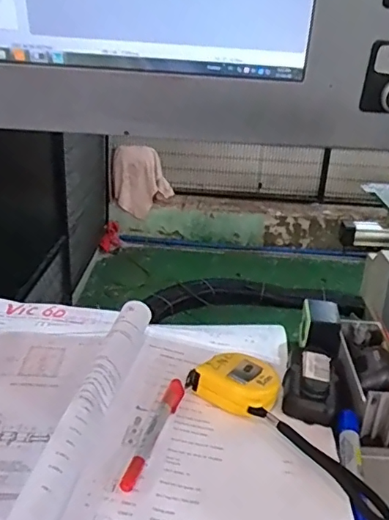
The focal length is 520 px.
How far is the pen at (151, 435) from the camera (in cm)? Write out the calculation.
Opposite edges: (180, 381), (122, 491)
Real size across the view ≈ 9.7 cm
Apparent size = sqrt((180 - 122)^2 + (491 - 381)^2) = 124 px
Distance = focal length * real size / apparent size = 520 * 9.7 / 124 = 40.7 cm
